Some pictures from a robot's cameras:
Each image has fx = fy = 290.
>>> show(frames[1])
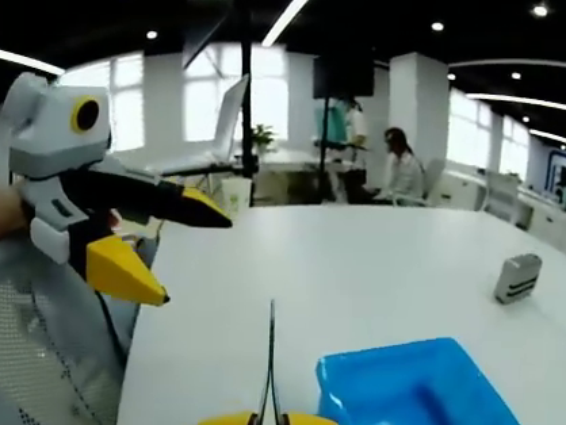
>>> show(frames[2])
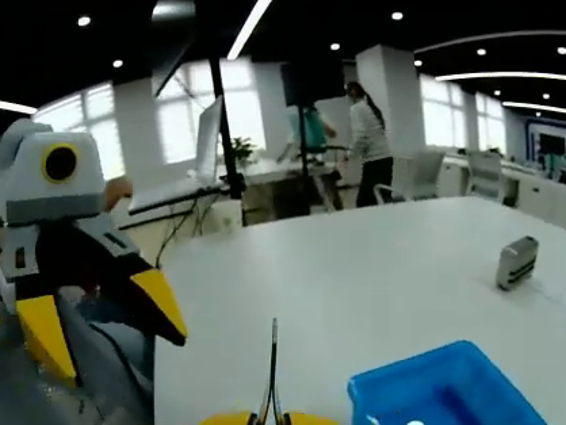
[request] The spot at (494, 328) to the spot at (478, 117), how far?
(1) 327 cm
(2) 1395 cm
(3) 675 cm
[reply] 3
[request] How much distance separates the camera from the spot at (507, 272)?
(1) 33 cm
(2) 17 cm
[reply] 1
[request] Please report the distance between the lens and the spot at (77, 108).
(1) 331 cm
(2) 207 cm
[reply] 1
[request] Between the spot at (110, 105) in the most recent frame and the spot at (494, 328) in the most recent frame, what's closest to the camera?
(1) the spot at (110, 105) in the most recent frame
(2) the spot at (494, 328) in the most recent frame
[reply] 2
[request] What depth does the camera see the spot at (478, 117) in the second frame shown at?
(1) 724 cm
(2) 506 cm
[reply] 2
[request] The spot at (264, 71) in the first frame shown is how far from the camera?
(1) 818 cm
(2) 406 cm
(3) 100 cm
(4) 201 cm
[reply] 2
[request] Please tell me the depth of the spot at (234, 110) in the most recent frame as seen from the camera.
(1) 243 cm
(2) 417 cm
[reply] 2
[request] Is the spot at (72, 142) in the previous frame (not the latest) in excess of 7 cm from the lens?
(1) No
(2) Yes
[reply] 2
